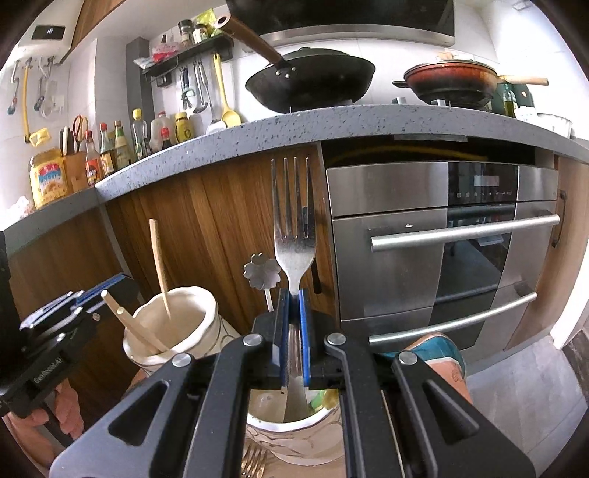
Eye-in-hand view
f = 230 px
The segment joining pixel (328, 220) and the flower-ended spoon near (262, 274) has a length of 20.5 cm.
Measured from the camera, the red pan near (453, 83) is 35.8 cm away.
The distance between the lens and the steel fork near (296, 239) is 14.6 cm.
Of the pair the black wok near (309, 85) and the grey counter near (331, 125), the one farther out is the black wok.
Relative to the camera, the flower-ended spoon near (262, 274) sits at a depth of 15.9 cm.
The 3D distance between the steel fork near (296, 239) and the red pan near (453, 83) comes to 61.5 cm.
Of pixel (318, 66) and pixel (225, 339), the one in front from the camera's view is pixel (225, 339).
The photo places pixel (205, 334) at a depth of 12.5 cm.
